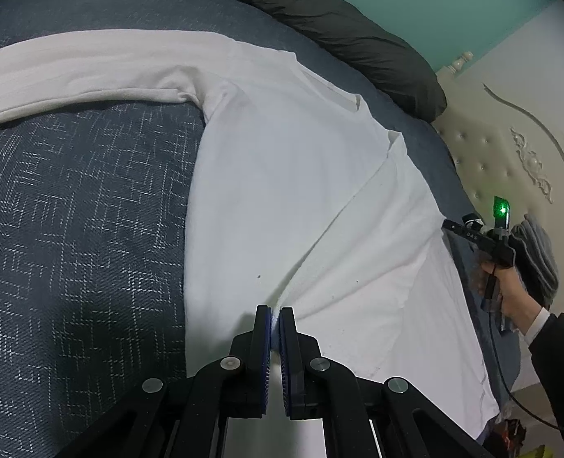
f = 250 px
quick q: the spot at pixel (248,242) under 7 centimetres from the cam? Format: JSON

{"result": false}

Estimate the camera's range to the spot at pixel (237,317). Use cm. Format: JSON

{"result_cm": 12.1}

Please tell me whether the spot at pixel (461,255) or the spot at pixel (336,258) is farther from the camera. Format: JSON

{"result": "spot at pixel (461,255)"}

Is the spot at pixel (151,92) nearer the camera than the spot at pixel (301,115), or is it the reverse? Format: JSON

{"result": "spot at pixel (151,92)"}

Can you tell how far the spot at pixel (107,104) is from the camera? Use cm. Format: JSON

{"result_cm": 13.1}

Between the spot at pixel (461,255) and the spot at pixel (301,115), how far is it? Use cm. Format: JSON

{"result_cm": 48.3}

